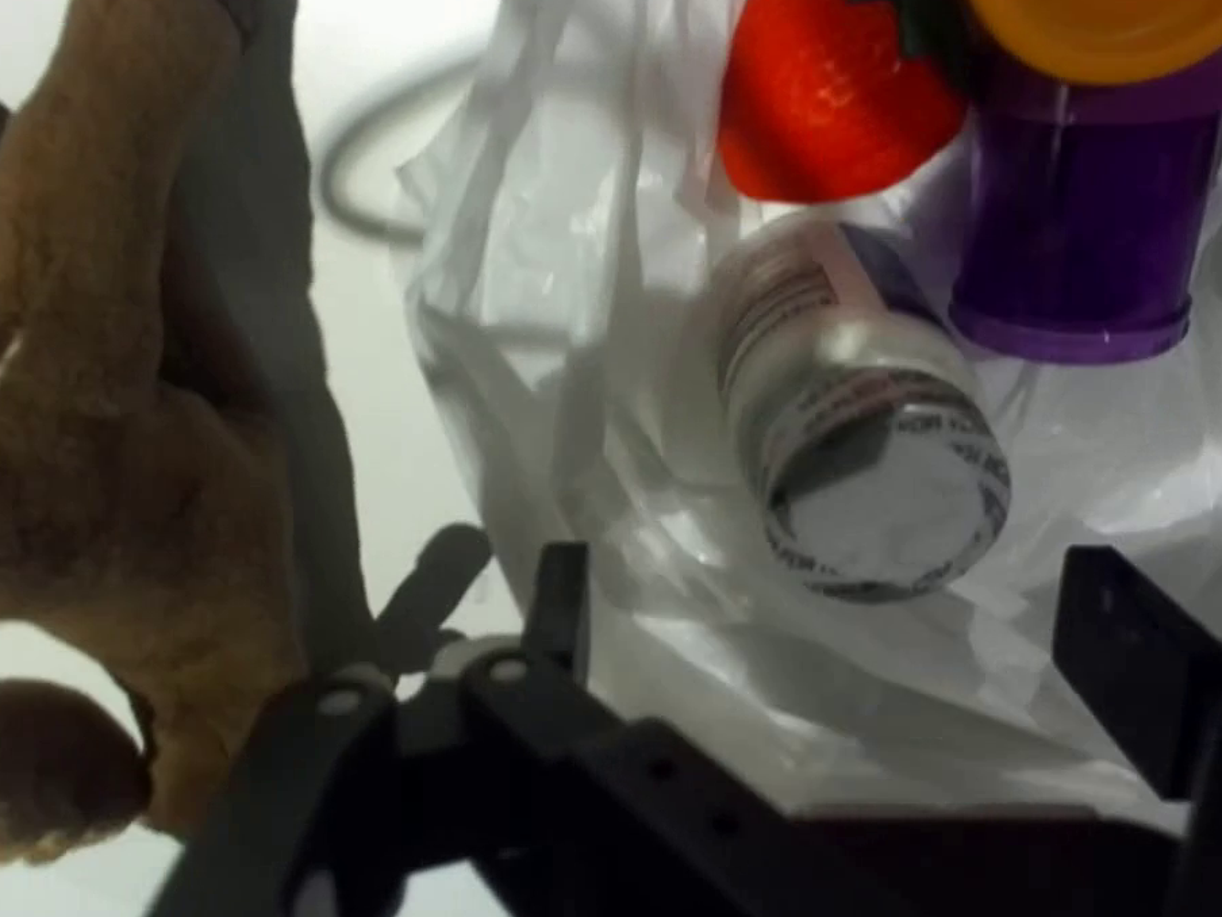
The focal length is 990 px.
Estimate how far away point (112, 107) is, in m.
0.163
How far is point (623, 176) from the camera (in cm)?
16.2
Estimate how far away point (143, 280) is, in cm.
16.8
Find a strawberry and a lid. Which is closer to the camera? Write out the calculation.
Strawberry: pixel (840, 115), depth ≈ 17.0 cm
Lid: pixel (1110, 20), depth ≈ 14.7 cm
Compare the depths: 14.7 < 17.0
Closer: lid
